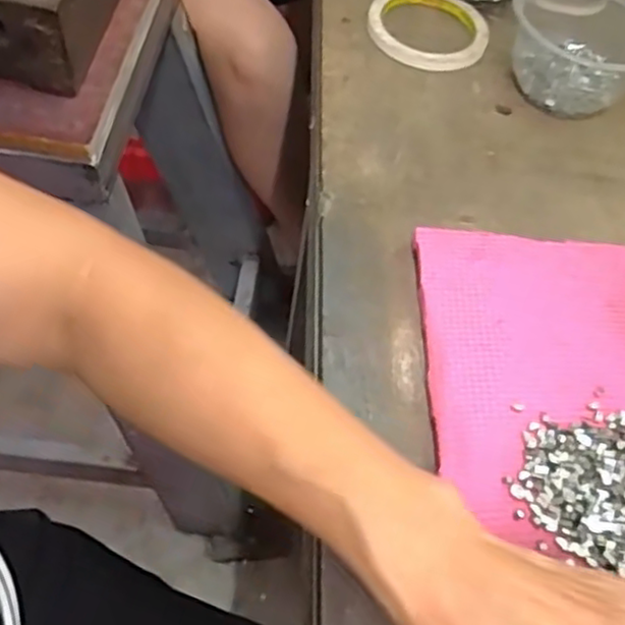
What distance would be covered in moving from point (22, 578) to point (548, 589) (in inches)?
13.48

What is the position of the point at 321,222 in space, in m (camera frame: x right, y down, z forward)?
(0.006, -0.059, 0.448)

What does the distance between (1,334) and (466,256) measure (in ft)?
0.856

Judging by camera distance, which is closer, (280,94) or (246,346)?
(246,346)

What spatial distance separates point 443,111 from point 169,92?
0.402m

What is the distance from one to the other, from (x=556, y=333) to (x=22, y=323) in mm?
282

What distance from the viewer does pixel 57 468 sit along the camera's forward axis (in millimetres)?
897

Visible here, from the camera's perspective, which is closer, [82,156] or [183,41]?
[82,156]

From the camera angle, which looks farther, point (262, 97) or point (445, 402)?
point (262, 97)

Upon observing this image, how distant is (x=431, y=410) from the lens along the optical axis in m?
0.376

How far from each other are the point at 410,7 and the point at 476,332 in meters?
0.318

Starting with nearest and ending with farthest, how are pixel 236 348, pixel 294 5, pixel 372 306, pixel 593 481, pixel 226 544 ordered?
pixel 236 348 → pixel 593 481 → pixel 372 306 → pixel 294 5 → pixel 226 544

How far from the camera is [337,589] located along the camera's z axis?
32.3 cm

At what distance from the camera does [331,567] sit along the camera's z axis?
1.067ft

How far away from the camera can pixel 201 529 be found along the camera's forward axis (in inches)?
39.42

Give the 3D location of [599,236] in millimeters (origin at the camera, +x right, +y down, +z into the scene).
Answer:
(189, -50, 453)

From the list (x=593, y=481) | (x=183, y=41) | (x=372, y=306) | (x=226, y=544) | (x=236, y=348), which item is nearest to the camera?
(x=236, y=348)

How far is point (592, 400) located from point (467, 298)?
8.8 centimetres

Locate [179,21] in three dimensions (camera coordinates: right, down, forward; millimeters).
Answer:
(-141, -309, 730)

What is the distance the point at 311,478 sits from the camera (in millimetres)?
275

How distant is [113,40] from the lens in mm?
567

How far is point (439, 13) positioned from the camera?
56.7 centimetres

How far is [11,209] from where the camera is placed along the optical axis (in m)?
0.295
